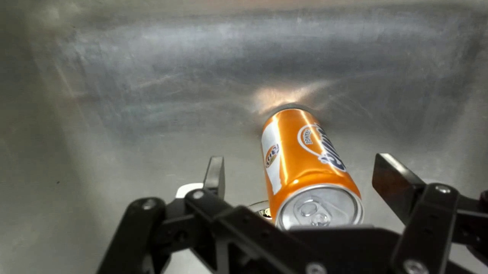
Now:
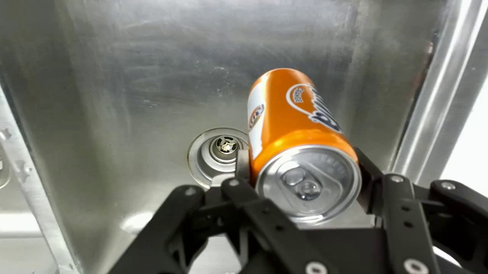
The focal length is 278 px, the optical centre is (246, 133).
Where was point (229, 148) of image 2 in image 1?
hidden
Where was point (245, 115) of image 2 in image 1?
hidden
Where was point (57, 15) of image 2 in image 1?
[43, 83]
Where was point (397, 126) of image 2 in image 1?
out of view
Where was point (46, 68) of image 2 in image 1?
[28, 168]
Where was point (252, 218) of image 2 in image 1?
on the gripper
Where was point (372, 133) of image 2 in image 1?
out of view
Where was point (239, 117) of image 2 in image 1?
hidden
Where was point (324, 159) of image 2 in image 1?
moved
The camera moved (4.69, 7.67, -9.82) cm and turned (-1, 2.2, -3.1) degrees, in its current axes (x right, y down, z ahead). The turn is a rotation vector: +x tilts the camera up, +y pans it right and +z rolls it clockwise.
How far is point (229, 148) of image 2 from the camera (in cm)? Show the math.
In image 1: hidden, so can't triangulate
Depth ≈ 45.1 cm
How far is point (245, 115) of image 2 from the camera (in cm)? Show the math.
In image 1: hidden, so can't triangulate
Depth ≈ 39.4 cm
